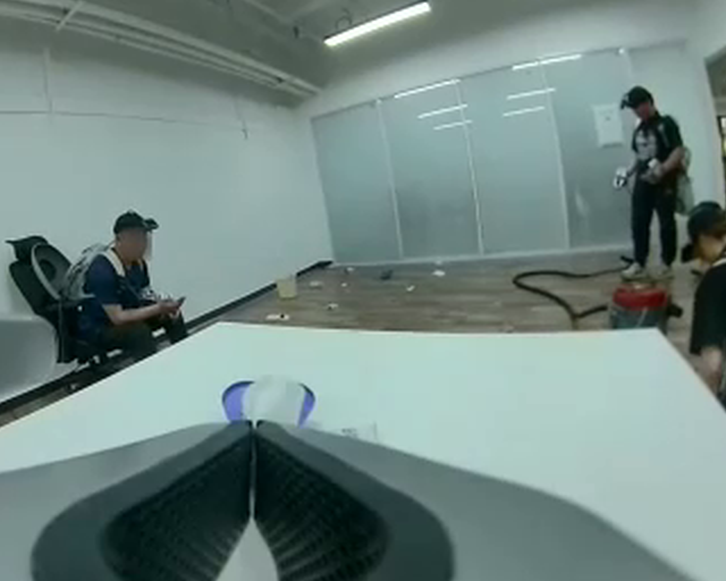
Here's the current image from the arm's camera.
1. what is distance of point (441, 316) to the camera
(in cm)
That's 270.0 centimeters.
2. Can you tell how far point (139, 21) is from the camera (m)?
1.737 meters from the camera.
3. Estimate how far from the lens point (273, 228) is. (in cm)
400.0 centimeters, roughly.
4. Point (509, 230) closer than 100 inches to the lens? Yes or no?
No.
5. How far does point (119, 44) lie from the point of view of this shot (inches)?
Its depth is about 81.0 inches.
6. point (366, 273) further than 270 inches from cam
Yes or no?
No.
